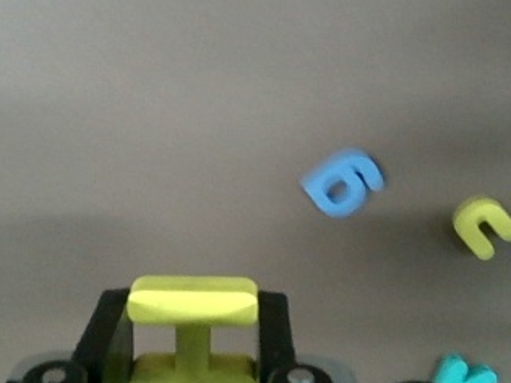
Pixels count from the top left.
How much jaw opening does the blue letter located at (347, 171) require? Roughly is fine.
Close to 3 cm.
